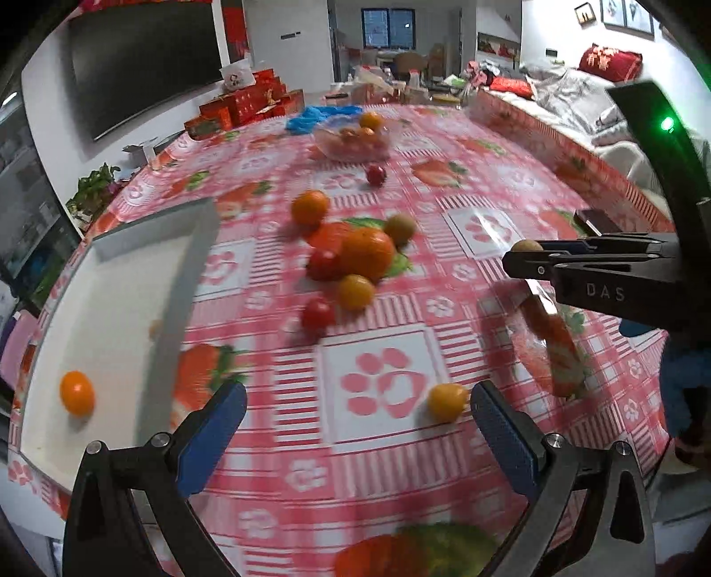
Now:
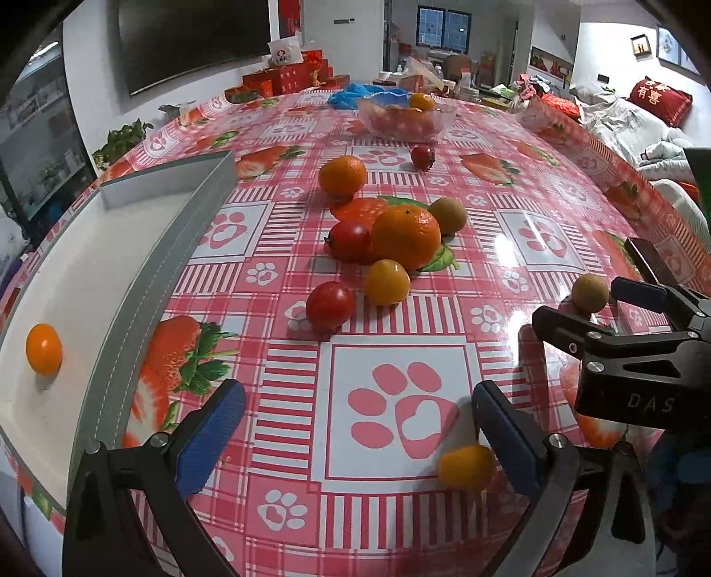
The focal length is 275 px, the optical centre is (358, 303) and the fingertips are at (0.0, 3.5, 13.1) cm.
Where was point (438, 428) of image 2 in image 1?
[411, 393]
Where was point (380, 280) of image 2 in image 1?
[350, 292]
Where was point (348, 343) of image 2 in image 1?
[334, 343]
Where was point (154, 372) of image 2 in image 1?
[186, 392]
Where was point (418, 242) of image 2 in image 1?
[376, 258]
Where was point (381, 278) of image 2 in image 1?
[350, 291]
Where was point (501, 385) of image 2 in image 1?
[457, 355]
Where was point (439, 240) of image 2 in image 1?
[394, 252]
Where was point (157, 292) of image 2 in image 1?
[175, 328]
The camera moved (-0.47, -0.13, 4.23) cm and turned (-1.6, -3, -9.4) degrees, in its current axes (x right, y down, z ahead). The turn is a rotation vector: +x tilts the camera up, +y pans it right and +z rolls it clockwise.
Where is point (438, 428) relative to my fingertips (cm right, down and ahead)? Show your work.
In image 1: (411, 393)
Lens distortion: too large to triangulate
Depth ≈ 10.5 cm
Right of the camera ≈ 3.4 cm
Down from the camera ≈ 5.3 cm
From the fingertips = (right, down, depth) - fingertips = (3.4, 5.3, 10.5) - (0.0, 3.5, 13.1) = (3.4, 1.8, -2.6) cm
Would the fingertips close on that exact spot? maybe
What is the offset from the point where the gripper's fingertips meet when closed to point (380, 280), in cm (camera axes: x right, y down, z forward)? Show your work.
In image 1: (350, 292)
Lens distortion: small
Corrected for the turn = (350, 292) rotated by (1.6, 3, 9.4) degrees = (367, 284)
Parallax in x = 367 - 380 = -13 px
Pixels from centre = 367 - 358 = 9 px
Depth = (focal length * move right - pixels from centre * move ahead) / parallax = (275 * (-0.47) - 9 * 4.23) / (-13) = (-129.25 - 38.07) / (-13) = -167.32 / (-13) = 12.9 cm
Right of the camera = (x - centre x) * depth / focal length = (380 - 358) * 12.9 / 275 = 1.0 cm
Down from the camera = (y - centre y) * depth / focal length = (280 - 303) * 12.9 / 275 = -1.1 cm
From the fingertips = (right, down, depth) - fingertips = (1.0, -1.1, 12.9) - (0.0, 3.5, 13.1) = (1.0, -4.6, -0.2) cm
Would the fingertips close on that exact spot? no
